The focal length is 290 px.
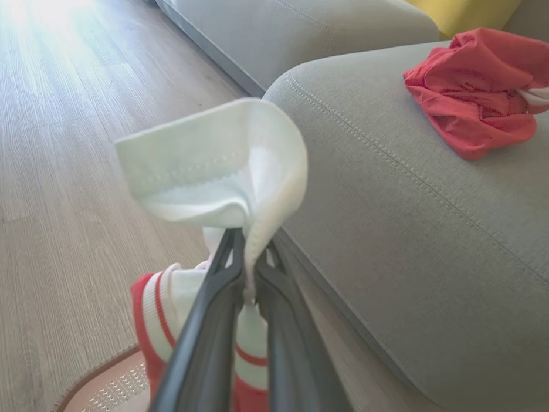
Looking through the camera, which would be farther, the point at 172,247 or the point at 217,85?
the point at 217,85

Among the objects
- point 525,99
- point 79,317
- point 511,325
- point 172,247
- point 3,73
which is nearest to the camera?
point 511,325

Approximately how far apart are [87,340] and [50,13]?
1.440 meters

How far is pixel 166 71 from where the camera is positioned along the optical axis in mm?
992

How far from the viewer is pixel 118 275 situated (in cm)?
51.3

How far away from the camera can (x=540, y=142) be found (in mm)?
374

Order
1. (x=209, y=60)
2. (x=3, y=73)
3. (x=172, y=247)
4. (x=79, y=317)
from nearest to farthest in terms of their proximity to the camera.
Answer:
(x=79, y=317)
(x=172, y=247)
(x=3, y=73)
(x=209, y=60)

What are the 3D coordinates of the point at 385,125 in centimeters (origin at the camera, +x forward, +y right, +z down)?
(37.0, 14.0, -10.3)

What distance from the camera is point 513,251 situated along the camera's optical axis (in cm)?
29.1

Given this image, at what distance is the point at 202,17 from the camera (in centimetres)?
96.4

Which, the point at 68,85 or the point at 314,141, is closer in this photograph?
the point at 314,141

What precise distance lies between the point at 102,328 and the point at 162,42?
1133mm

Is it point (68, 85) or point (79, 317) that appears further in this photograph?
point (68, 85)

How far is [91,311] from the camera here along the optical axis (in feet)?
1.530

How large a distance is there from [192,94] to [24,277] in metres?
0.703

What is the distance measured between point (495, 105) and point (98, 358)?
640mm

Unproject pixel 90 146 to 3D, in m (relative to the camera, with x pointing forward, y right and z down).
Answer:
(0.696, -0.472, -0.152)

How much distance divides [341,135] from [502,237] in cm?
20.8

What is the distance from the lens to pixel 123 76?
0.926 m

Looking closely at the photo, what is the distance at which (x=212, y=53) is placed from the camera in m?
1.012

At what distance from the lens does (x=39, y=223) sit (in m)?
0.539

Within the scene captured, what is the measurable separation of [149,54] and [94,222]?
79.2cm

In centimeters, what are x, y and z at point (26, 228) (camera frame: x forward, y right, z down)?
(52.7, -48.8, 4.4)
